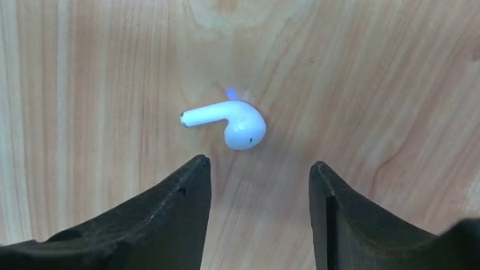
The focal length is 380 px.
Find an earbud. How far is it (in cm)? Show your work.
Location: (247, 126)
Edge pixels: (201, 107), (262, 137)
Size in pixels = √((262 − 201)² + (137 − 107)²) = 68 px
Physical size ≈ 2.6 cm
Depth = focal length × physical size / size in pixels = 380 × 2.6 / 68 = 14.5 cm
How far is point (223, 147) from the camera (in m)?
0.154
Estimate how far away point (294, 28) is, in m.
0.131
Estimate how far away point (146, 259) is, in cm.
7.5
